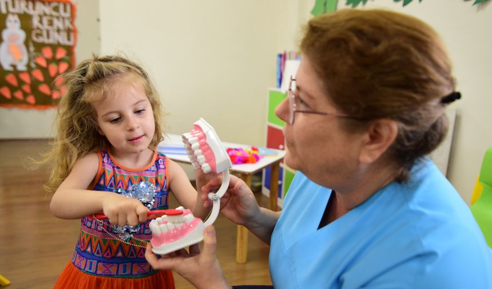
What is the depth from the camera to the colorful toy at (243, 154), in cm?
239.8
